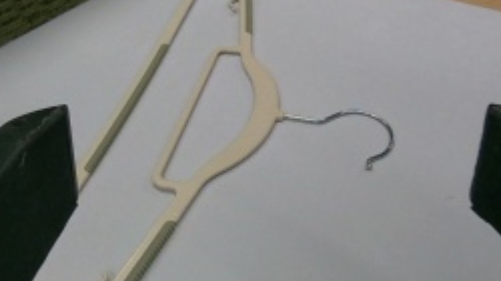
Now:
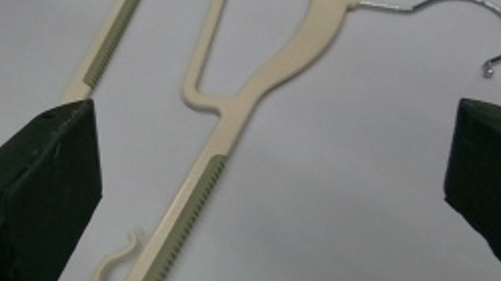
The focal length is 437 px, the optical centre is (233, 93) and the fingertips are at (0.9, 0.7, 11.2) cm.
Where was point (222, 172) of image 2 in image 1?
[172, 233]
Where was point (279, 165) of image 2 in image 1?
[213, 229]
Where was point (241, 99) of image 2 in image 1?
[192, 182]
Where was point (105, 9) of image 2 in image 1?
[105, 118]
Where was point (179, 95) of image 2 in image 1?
[149, 180]
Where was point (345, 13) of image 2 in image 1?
[274, 123]
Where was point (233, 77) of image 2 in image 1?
[189, 167]
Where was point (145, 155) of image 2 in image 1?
[120, 220]
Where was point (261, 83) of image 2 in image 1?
[208, 171]
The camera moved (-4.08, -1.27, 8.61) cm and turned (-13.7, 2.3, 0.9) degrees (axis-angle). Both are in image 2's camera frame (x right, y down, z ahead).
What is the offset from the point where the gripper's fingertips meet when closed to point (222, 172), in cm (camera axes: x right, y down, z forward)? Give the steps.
In image 1: (172, 233)
Lens distortion: small
With the camera's turn undone = (172, 233) rotated by (13.7, -2.3, -0.9) degrees = (158, 126)
Parallax in x = 158 - 222 = -64 px
Pixels from centre = 158 - 233 = -75 px
Depth = (focal length * move right - pixels from centre * move ahead) / parallax = (437 * (-4.08) - (-75) * 8.61) / (-64) = (-1782.96 - (-645.75)) / (-64) = -1137.21 / (-64) = 17.8 cm
Right of the camera = (x - centre x) * depth / focal length = (222 - 233) * 17.8 / 437 = -0.4 cm
Down from the camera = (y - centre y) * depth / focal length = (172 - 93) * 17.8 / 437 = 3.2 cm
From the fingertips = (right, down, depth) - fingertips = (-0.4, 3.2, 17.8) - (0.9, 0.7, 11.2) = (-1.3, 2.5, 6.6) cm
Would the fingertips close on that exact spot? no
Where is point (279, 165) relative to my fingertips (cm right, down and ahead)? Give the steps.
In image 1: (213, 229)
Lens distortion: small
With the camera's turn undone = (213, 229) rotated by (13.7, -2.3, -0.9) degrees = (198, 121)
Parallax in x = 198 - 279 = -81 px
Pixels from centre = 198 - 233 = -35 px
Depth = (focal length * move right - pixels from centre * move ahead) / parallax = (437 * (-4.08) - (-35) * 8.61) / (-81) = (-1782.96 - (-301.35)) / (-81) = -1481.61 / (-81) = 18.3 cm
Right of the camera = (x - centre x) * depth / focal length = (279 - 233) * 18.3 / 437 = 1.9 cm
Down from the camera = (y - centre y) * depth / focal length = (165 - 93) * 18.3 / 437 = 3.0 cm
From the fingertips = (right, down, depth) - fingertips = (1.9, 3.0, 18.3) - (0.9, 0.7, 11.2) = (1.0, 2.3, 7.1) cm
Would the fingertips close on that exact spot? no
